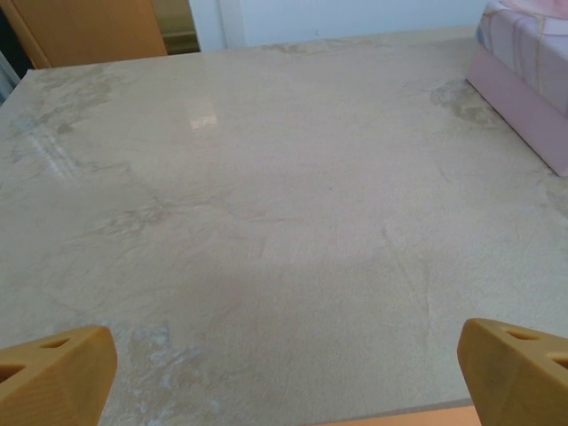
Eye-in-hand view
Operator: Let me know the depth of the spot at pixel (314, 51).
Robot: 0.401 m.
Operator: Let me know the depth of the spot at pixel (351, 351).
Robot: 0.188 m.
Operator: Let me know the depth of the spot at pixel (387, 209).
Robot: 0.247 m.
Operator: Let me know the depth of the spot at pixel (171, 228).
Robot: 0.251 m.
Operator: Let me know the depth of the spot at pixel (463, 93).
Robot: 0.328 m.
